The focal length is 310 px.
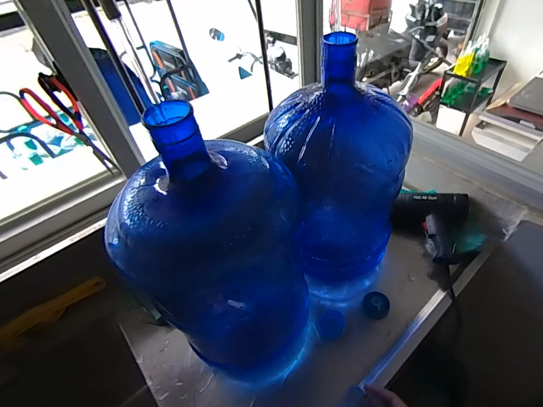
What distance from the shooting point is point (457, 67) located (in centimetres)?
194.1

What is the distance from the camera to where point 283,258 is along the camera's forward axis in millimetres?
620

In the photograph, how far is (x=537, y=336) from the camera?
2.450 feet

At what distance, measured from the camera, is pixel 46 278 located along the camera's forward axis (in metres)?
0.694

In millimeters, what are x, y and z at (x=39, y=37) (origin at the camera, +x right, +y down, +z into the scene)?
(-369, -268, 548)

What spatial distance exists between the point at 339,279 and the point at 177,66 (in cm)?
193.3

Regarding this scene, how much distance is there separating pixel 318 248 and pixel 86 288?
532mm

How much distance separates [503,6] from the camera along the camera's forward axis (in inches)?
70.46

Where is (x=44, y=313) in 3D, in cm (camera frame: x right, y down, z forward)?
(-47.0, 23.2, 71.2)

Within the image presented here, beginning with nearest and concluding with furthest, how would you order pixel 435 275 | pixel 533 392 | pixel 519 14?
pixel 435 275 → pixel 533 392 → pixel 519 14

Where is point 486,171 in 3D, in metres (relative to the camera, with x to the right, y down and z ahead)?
(0.500, -0.073, 0.670)

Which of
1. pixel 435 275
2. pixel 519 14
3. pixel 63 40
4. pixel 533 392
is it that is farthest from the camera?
pixel 519 14

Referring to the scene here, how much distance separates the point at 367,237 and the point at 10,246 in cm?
74.0

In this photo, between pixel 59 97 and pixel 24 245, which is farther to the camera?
pixel 24 245

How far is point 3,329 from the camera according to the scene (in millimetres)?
669

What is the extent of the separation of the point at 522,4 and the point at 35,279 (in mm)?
2641

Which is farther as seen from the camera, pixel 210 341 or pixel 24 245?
pixel 24 245

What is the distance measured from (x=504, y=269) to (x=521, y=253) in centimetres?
7.4

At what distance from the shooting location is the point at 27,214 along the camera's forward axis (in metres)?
0.738

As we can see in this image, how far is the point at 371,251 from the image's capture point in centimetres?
67.0

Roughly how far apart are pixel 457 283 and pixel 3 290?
907 millimetres

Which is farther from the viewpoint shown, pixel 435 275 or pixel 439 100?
pixel 439 100

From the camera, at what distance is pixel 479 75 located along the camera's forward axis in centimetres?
190.1
